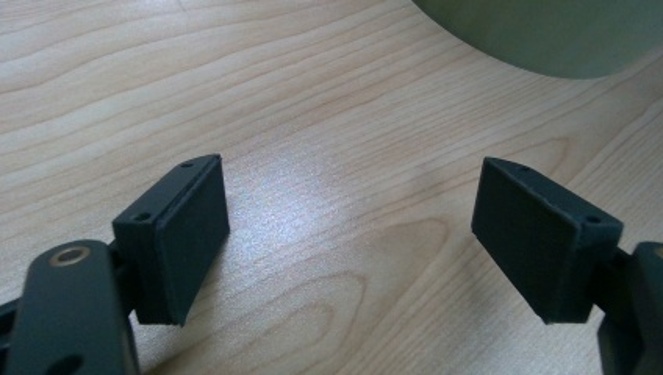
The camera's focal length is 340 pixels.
Out of point (496, 44) and point (61, 105), closest to the camera is point (61, 105).
Out of point (626, 36) and point (449, 327), closest to the camera is point (449, 327).
Out of point (254, 53) and point (268, 210), closest to the camera is point (268, 210).
As far as I can tell, point (399, 191) is 0.121 m from the camera.
Taking depth into account, point (61, 105) and point (496, 44) are 0.180 m apart.
Straight-line distance, point (626, 36) to point (254, 53): 0.163 m.
